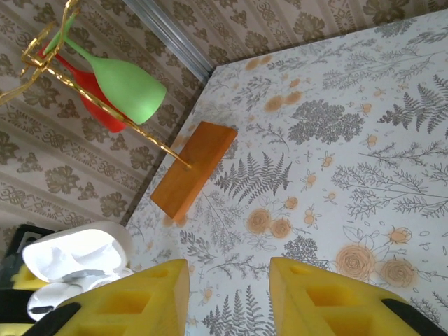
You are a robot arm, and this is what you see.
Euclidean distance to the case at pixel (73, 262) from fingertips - 7.1 centimetres
